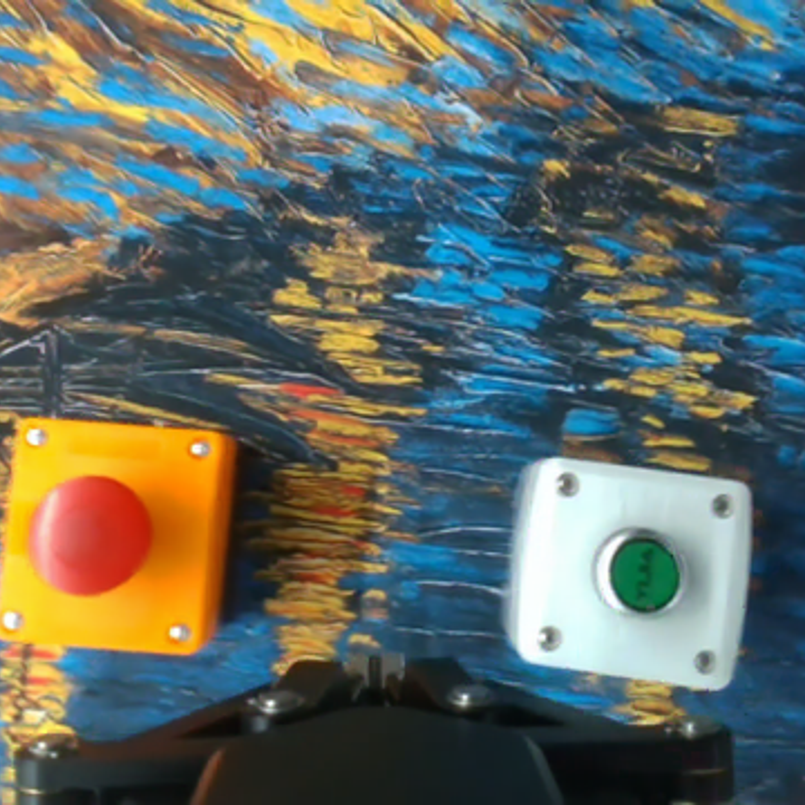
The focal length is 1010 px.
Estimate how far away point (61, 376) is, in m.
0.426
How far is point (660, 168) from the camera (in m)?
0.432
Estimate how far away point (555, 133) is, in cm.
43.4
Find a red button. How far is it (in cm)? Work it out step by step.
Position in the image: (90, 528)
Edge pixels: (45, 579), (132, 492)
Size in the image = sqrt((132 - 45)^2 + (579 - 492)^2) = 123 px
Physical size: about 3.9 cm
Depth = focal length * physical size / size in the image = 1010 * 3.9 / 123 = 32.0 cm
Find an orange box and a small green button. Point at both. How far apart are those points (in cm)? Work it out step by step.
Orange box: pixel (150, 616), depth: about 35.2 cm
Small green button: pixel (642, 562), depth: about 33.1 cm
Offset in the image plane: about 16.7 cm
Depth offset = 35.2 - 33.1 = 2.1 cm
Distance = sqrt(offset in the image plane^2 + depth offset^2) = sqrt(16.7^2 + 2.1^2) = 16.8 cm
